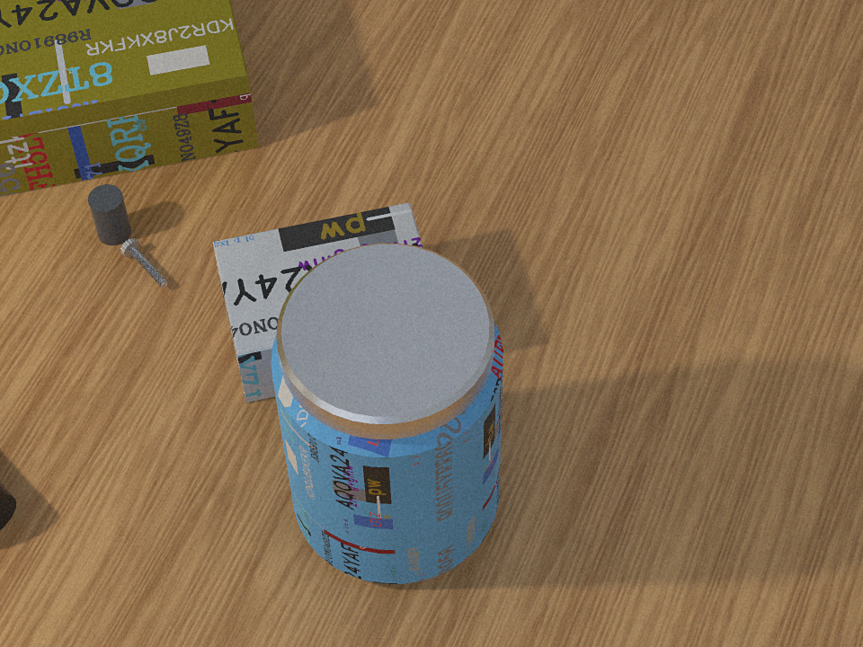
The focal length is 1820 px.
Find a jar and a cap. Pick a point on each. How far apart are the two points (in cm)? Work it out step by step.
Jar: pixel (390, 411), depth ≈ 66.2 cm
Cap: pixel (110, 215), depth ≈ 85.2 cm
Gap across the image ≈ 15.9 cm
Depth gap = 85.2 - 66.2 = 19.0 cm
Distance = √(gap across the image² + depth gap²) = √(15.9² + 19.0²) = 24.8 cm
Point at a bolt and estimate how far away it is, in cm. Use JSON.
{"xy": [134, 251], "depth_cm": 86.2}
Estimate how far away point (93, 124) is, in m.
0.863
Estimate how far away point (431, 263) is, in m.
0.700
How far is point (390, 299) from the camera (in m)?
0.690
